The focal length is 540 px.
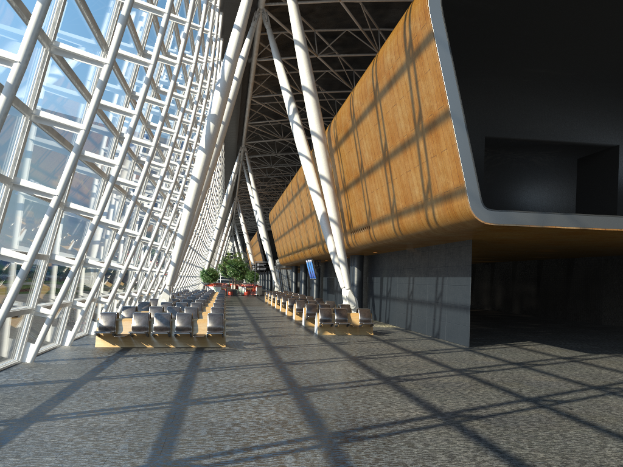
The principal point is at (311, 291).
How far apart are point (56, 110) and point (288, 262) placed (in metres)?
35.4

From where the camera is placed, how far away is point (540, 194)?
20126mm

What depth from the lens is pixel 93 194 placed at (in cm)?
1321

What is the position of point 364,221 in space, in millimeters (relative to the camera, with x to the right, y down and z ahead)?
(1888, -2487, 19026)

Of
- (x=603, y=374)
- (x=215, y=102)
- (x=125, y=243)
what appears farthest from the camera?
(x=215, y=102)

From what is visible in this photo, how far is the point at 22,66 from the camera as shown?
5.82 meters

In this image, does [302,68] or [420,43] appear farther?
[302,68]

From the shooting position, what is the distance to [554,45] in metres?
14.8

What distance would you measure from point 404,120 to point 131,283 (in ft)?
36.5

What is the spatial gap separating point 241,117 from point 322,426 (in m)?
38.5

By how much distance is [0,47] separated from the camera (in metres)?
7.09

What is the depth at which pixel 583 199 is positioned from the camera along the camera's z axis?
1995 cm

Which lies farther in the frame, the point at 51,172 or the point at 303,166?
the point at 303,166

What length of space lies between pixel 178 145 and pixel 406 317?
12891 millimetres

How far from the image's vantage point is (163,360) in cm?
1158

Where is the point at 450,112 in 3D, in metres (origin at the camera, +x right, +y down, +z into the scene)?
(2.86, -3.70, 11.04)

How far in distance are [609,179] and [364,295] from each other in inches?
468

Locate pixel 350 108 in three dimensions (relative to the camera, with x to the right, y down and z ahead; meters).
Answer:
(1.27, -6.03, 17.64)

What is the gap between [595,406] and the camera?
8074mm

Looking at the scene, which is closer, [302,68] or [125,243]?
[125,243]

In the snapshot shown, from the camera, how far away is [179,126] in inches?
651

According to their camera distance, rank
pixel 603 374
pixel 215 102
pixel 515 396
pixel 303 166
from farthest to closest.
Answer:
1. pixel 303 166
2. pixel 215 102
3. pixel 603 374
4. pixel 515 396

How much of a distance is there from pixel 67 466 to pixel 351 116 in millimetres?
15035
